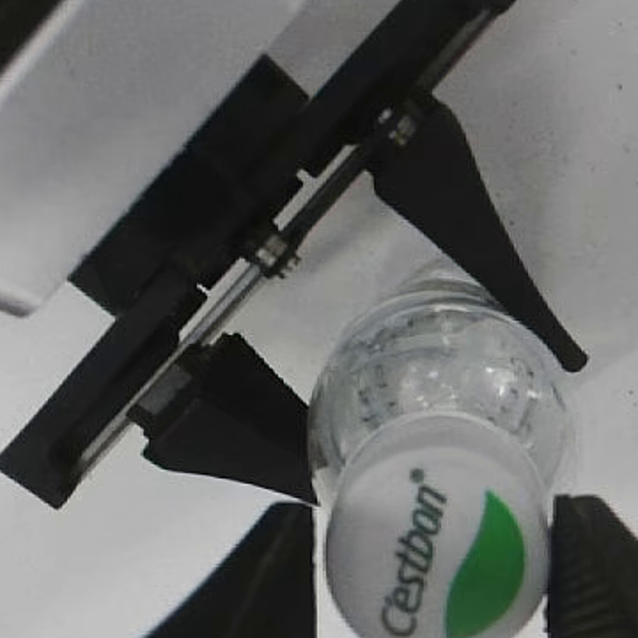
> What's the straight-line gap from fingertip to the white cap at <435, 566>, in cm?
1.0 cm
